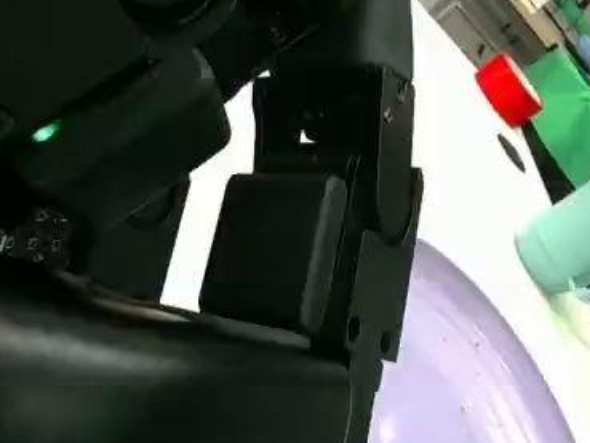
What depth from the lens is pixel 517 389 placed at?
276 millimetres

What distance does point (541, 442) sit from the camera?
0.262 metres

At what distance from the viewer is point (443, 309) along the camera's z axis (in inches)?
10.66

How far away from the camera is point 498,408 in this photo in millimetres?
263

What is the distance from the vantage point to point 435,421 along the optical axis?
232mm
